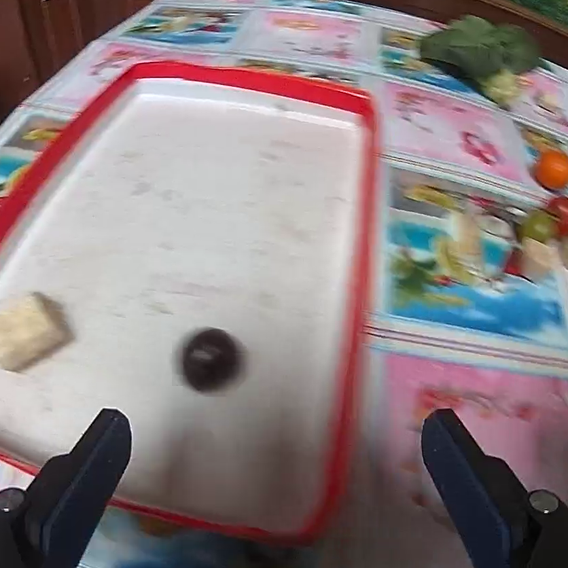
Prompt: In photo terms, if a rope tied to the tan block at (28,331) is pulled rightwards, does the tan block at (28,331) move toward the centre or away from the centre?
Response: Toward the centre

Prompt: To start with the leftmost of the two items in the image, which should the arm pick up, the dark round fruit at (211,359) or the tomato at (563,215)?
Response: The dark round fruit

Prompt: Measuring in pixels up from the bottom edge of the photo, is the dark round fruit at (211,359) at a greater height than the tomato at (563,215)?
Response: No

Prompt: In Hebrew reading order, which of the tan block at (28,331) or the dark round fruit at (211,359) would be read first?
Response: The dark round fruit

